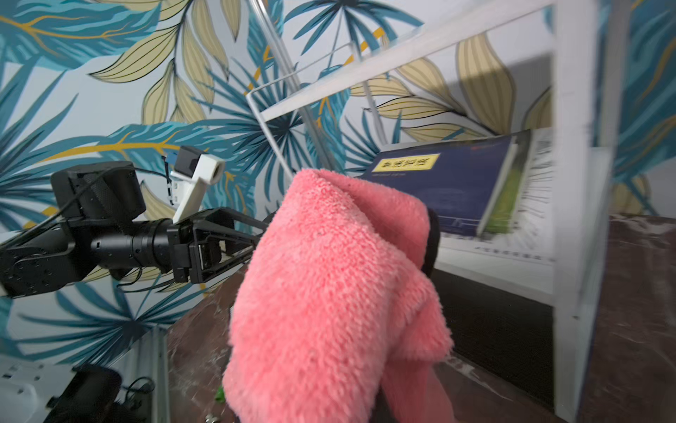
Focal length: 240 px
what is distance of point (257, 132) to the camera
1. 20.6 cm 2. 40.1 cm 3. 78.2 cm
3.

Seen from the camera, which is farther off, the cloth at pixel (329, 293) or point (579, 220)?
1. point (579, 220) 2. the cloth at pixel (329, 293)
1.

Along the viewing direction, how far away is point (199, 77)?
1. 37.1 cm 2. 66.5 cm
2.

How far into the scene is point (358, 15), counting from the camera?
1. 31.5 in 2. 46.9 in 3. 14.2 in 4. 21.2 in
4.

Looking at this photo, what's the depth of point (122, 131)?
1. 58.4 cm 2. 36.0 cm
1.

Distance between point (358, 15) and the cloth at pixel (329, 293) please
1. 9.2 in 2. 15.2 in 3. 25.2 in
3.

